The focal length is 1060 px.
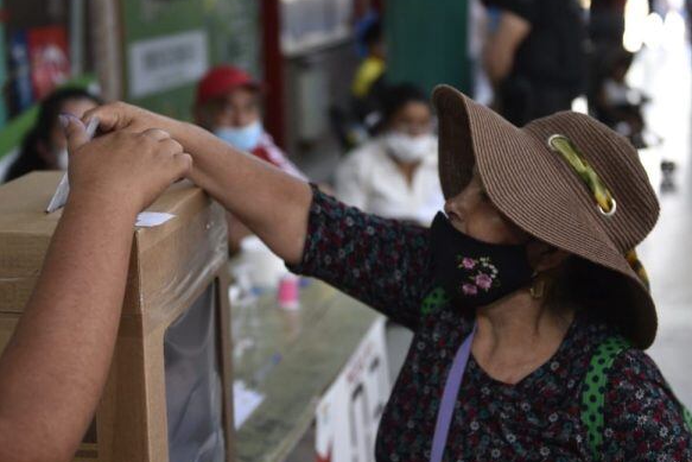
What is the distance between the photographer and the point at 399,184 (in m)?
4.94

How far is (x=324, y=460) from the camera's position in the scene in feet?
8.42

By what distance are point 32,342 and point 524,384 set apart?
859 mm

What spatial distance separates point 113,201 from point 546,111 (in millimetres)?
4600

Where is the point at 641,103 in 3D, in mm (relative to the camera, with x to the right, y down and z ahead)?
(2118, -912, 7672)

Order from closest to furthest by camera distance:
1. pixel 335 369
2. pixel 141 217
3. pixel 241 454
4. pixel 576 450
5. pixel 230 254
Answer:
pixel 141 217 < pixel 576 450 < pixel 241 454 < pixel 335 369 < pixel 230 254

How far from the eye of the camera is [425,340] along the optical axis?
1.75 metres

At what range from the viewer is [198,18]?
20.1 ft

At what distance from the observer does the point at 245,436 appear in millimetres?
2282

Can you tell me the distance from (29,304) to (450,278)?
0.80 meters

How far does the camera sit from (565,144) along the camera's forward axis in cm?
163

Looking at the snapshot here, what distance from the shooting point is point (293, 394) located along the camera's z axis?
2561 millimetres

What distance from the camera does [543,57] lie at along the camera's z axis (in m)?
5.47

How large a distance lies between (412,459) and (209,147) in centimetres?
59

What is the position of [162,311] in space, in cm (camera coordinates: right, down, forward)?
(-23, 10, 129)

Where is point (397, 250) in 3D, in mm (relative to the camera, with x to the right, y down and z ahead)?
(86, 32, 1791)

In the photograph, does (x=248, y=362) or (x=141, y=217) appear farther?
(x=248, y=362)

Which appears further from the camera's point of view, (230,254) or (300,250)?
(230,254)

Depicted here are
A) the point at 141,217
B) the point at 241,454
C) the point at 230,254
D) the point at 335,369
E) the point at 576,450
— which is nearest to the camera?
the point at 141,217

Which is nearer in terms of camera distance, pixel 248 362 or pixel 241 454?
pixel 241 454

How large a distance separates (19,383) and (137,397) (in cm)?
30

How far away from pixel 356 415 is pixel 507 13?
10.3 feet

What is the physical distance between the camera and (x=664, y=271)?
21.7 feet
